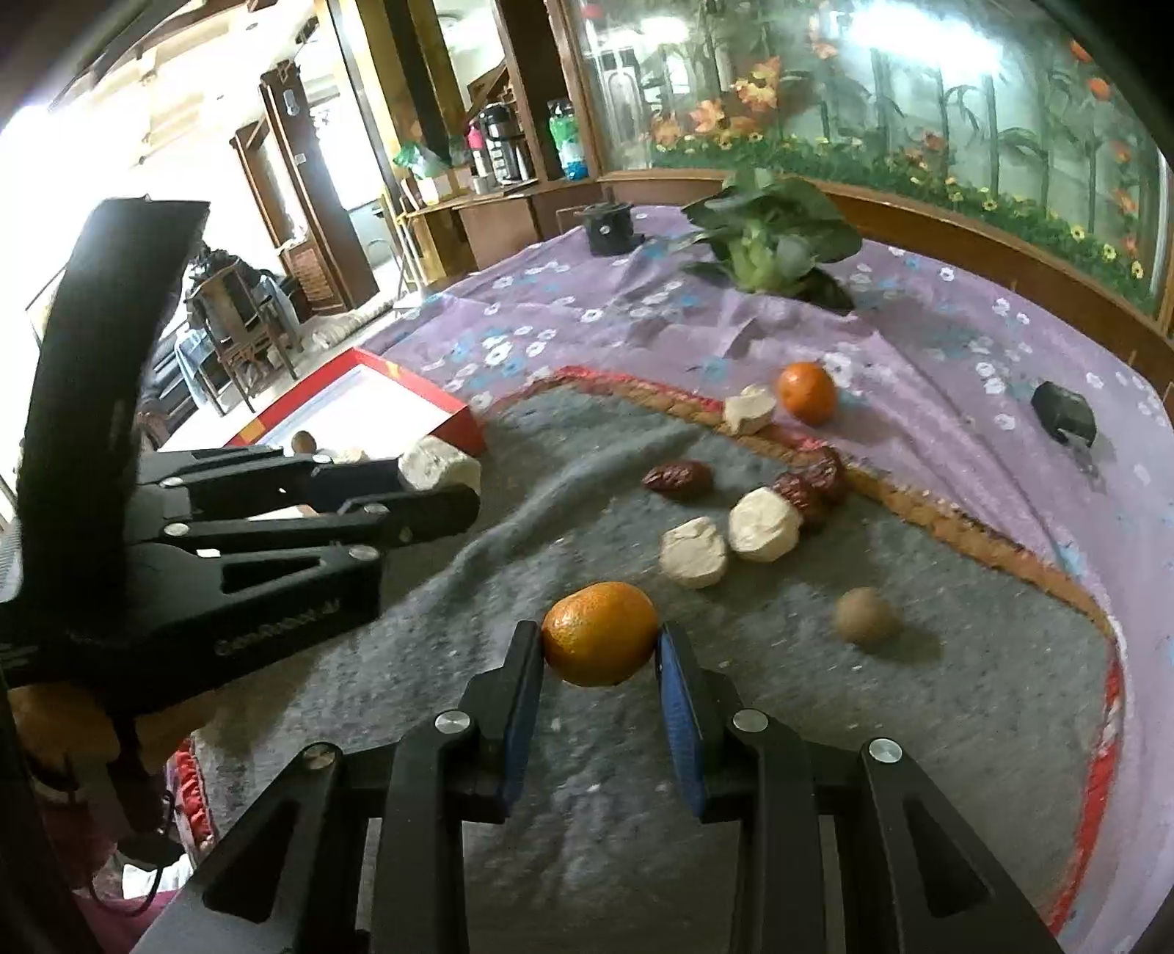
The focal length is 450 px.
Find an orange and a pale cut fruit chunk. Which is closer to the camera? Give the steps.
Orange: at (601, 630), depth ≈ 11.2 cm
Pale cut fruit chunk: at (764, 521), depth ≈ 16.6 cm
Depths: 11.2 < 16.6
Answer: orange
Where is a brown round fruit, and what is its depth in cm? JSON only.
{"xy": [866, 617], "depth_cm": 13.7}
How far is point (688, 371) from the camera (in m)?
0.271
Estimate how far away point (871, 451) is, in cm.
20.4
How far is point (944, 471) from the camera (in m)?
0.188
